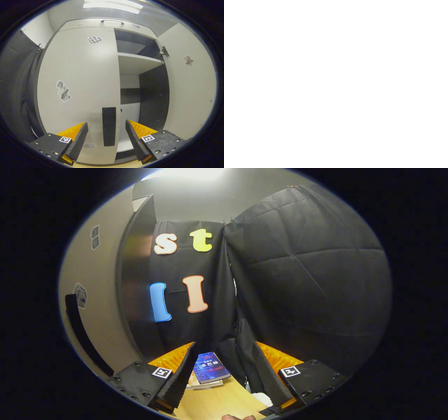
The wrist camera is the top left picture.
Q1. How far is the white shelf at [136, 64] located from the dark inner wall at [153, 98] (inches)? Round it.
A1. Around 9in

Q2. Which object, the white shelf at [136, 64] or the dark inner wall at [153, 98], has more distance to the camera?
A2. The dark inner wall

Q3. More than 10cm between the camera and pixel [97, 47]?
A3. Yes

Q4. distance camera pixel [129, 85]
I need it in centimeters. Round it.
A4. Around 49cm

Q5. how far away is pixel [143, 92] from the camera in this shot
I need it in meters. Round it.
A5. Around 0.47m

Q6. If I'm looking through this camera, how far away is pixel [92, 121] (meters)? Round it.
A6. Around 0.17m

